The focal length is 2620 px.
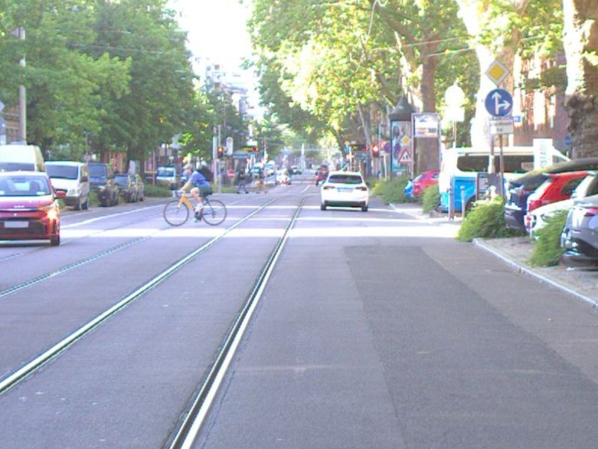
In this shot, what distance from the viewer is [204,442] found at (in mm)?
14912

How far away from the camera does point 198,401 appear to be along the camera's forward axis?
1706cm

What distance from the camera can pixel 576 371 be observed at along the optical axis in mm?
19876

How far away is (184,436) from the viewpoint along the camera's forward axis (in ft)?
48.7

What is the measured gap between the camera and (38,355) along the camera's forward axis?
2091 cm

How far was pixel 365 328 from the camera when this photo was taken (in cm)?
2467

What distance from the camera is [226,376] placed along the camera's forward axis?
19.1 m

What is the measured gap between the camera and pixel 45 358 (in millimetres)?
20903
